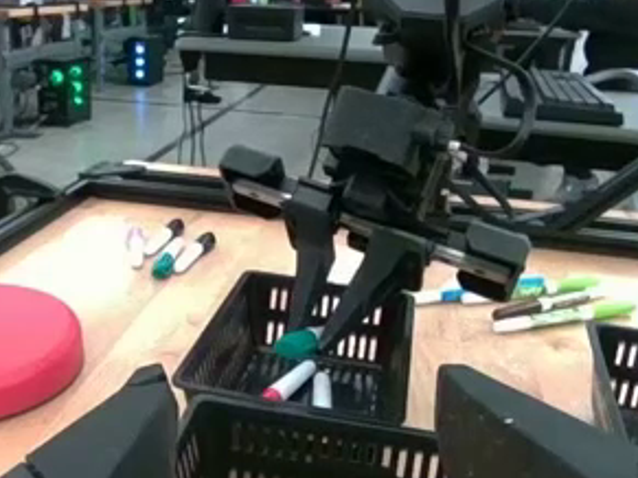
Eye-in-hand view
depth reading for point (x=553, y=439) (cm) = 8.0
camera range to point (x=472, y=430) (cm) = 9.4
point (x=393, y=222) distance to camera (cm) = 40.7
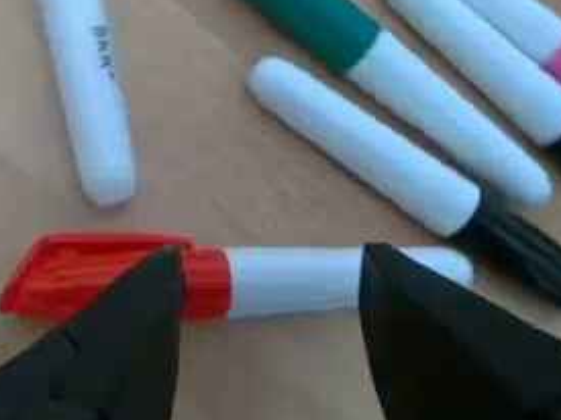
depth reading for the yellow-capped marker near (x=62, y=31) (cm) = 12.1
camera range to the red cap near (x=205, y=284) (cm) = 12.0
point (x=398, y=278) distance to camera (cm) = 9.4
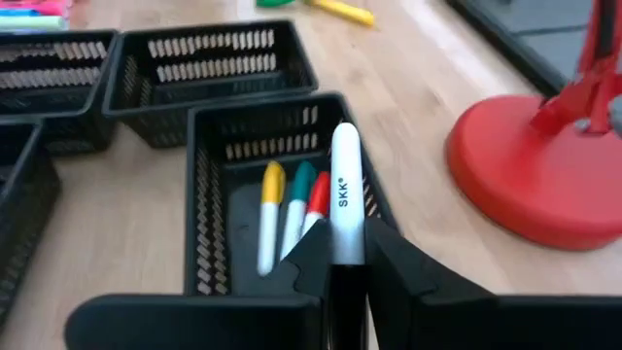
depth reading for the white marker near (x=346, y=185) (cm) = 10.2
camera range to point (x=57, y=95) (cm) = 29.5
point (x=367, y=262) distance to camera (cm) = 9.1
